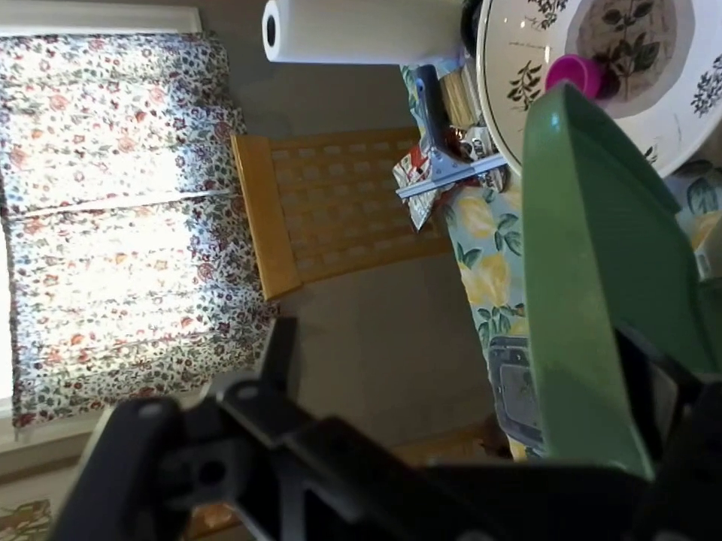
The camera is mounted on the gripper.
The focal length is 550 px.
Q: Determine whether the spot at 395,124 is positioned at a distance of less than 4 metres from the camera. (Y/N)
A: Y
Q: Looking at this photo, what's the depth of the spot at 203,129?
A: 1.62 metres
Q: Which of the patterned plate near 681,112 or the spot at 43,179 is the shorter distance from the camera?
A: the patterned plate near 681,112
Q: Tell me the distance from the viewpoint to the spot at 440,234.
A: 1.42 metres
